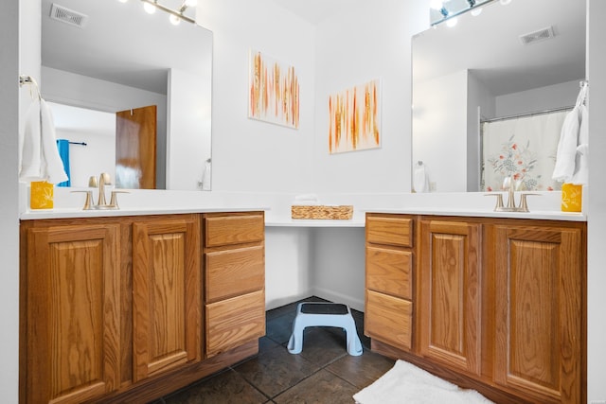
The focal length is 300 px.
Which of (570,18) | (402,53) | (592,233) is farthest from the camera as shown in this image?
(402,53)

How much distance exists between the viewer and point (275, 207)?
2562 millimetres

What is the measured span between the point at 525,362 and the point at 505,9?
6.39 feet

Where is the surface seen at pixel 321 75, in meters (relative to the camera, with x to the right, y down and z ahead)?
(0.18, -1.22, 2.84)

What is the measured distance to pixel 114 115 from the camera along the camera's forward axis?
1.77 meters

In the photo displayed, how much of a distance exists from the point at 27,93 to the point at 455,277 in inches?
87.2

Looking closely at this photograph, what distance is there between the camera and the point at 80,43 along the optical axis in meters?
1.66

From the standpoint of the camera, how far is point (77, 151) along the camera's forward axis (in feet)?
5.35

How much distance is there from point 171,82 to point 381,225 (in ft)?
5.44

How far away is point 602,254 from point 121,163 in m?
2.33

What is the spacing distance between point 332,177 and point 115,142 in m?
1.71

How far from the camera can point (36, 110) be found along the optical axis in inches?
49.1

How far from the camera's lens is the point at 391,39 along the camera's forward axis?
2.33 m

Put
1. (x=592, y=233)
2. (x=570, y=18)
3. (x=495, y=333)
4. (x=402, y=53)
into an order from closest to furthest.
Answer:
(x=592, y=233) < (x=495, y=333) < (x=570, y=18) < (x=402, y=53)

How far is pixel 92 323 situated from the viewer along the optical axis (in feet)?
3.93

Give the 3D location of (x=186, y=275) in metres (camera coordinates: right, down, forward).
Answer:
(-0.58, 0.37, 1.47)

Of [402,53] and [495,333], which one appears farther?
[402,53]

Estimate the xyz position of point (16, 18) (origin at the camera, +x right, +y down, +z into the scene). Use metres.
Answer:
(-0.92, -0.59, 0.95)

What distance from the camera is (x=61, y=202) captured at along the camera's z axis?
1585 mm

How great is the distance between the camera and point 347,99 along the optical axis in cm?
262

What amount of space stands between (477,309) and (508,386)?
1.08ft

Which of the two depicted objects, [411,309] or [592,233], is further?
[411,309]

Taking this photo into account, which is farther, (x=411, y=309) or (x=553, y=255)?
(x=411, y=309)
